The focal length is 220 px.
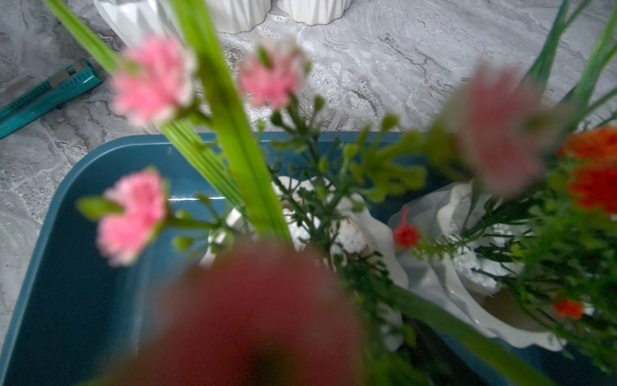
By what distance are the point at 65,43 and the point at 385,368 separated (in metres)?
0.43

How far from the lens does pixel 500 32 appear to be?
0.853 ft

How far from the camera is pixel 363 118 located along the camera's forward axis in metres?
0.23

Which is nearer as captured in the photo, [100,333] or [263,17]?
[100,333]

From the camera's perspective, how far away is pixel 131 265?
0.19 metres

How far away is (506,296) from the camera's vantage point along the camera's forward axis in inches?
5.08

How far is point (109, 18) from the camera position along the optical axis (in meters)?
0.20

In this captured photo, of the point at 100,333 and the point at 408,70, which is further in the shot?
the point at 408,70

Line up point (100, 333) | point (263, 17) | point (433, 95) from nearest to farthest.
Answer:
point (100, 333)
point (433, 95)
point (263, 17)

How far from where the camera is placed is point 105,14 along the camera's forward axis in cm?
20.1

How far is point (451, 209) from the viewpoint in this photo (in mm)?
125

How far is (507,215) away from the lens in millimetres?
115

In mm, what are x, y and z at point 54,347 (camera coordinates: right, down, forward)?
(-162, 97, 142)

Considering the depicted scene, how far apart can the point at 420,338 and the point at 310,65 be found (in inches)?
9.77

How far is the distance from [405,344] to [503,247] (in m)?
0.10

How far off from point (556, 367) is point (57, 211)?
1.142ft

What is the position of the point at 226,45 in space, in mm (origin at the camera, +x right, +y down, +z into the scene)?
(-91, -163, 263)
